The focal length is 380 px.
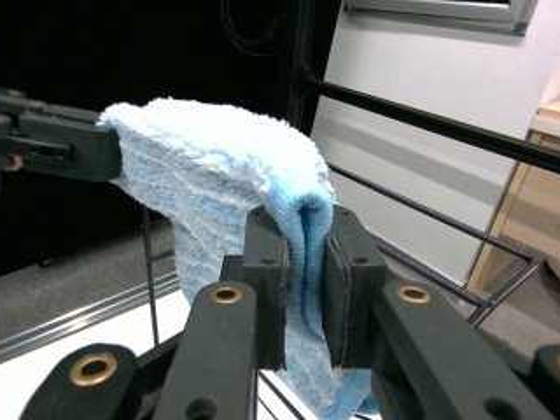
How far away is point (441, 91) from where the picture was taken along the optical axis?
1.26 metres

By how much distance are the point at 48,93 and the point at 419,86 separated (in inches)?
45.84

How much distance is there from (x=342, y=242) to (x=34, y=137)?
0.454 ft

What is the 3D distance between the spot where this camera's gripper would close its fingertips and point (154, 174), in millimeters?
77

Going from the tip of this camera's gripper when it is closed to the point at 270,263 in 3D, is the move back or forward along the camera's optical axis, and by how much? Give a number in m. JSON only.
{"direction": "back", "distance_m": 0.036}

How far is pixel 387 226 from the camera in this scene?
1602mm

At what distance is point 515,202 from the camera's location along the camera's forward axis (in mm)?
1239

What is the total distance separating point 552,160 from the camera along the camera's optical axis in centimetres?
83.5

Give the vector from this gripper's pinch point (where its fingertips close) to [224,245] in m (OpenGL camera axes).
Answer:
(-0.024, -0.006, -0.019)

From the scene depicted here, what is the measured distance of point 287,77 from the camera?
4.374ft

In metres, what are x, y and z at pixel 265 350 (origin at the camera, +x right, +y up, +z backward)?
(-0.003, -0.030, -0.080)

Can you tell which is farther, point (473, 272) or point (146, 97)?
point (473, 272)

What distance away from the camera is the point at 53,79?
103.9cm

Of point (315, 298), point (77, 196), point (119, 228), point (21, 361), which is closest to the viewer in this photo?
point (315, 298)

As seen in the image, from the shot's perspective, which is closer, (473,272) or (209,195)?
(209,195)

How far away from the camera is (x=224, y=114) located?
0.14 meters

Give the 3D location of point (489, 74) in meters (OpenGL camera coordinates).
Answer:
(0.622, 0.404, -1.149)

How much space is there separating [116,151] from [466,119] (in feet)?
4.22

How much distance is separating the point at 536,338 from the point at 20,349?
1684mm

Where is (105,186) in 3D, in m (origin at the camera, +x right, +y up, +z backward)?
(-0.643, 0.087, -1.377)

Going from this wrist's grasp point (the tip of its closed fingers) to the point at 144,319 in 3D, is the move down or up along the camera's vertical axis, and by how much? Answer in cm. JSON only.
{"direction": "down", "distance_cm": 12.9}

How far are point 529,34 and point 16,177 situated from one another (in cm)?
155.4

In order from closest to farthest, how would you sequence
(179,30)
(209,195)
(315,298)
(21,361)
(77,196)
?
(315,298)
(209,195)
(21,361)
(179,30)
(77,196)

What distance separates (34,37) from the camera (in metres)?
0.96

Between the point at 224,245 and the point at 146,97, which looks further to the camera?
the point at 146,97

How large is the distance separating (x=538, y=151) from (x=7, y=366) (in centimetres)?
101.5

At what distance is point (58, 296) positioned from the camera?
1.31 m
